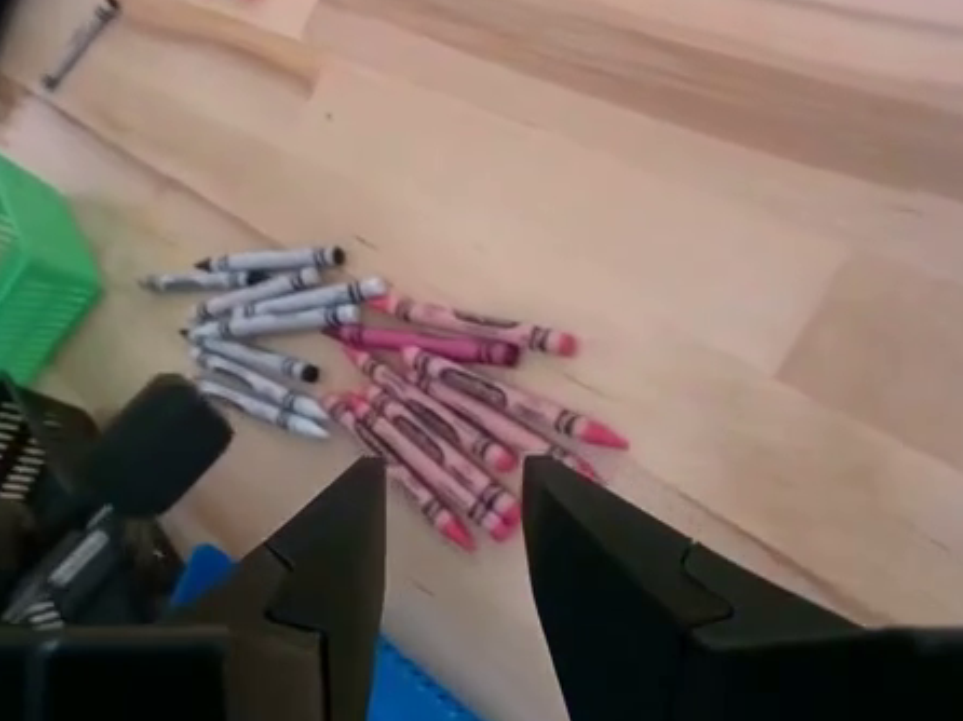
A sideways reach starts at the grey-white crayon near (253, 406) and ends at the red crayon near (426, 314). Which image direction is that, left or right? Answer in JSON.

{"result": "right"}

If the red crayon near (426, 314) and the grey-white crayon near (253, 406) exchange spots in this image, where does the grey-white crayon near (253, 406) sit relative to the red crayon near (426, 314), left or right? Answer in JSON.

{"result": "right"}

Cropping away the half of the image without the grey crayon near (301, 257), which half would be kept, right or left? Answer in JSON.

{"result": "left"}

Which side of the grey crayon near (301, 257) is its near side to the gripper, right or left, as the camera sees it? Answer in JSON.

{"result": "right"}

